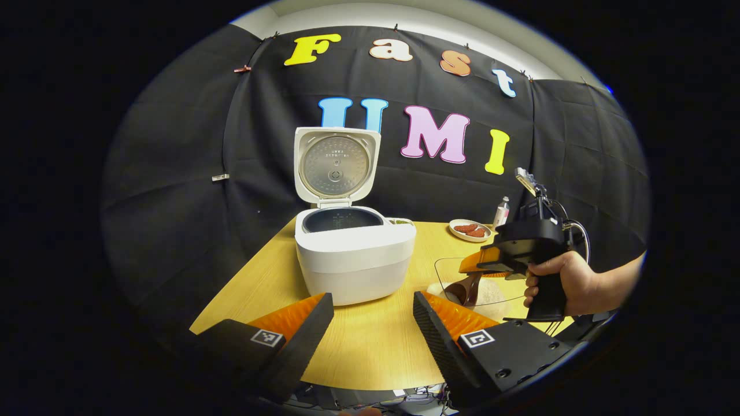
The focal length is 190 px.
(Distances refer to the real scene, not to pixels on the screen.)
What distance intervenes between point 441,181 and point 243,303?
95.1cm

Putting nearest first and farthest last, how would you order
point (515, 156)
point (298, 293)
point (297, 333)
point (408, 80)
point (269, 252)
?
1. point (297, 333)
2. point (298, 293)
3. point (269, 252)
4. point (408, 80)
5. point (515, 156)

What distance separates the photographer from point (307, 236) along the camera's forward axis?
30.3 centimetres

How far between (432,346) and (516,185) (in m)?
1.202

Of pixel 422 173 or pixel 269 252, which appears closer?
pixel 269 252

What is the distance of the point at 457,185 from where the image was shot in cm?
87.4

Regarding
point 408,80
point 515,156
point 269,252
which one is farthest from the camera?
point 515,156

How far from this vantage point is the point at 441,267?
509 mm

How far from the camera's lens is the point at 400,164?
849 mm

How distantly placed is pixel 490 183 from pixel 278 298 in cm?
110.5

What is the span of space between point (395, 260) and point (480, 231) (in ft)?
2.005

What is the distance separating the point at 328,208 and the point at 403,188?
46.7cm

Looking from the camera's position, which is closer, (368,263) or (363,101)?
(368,263)

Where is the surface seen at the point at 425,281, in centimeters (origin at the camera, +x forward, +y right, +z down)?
(44.9, 14.6, 20.7)

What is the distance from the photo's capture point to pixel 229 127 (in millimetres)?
643

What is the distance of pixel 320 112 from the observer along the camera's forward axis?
0.749m

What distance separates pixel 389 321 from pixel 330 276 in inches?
6.46

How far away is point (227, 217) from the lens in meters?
0.754

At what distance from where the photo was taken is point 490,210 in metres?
0.913

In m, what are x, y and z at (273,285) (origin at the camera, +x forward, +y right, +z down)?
(0.377, -0.240, 0.203)

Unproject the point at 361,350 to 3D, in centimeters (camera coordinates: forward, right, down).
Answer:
(23.7, -1.6, 27.2)

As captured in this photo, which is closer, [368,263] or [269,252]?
[368,263]

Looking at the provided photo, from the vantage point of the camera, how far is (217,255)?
66.8 centimetres
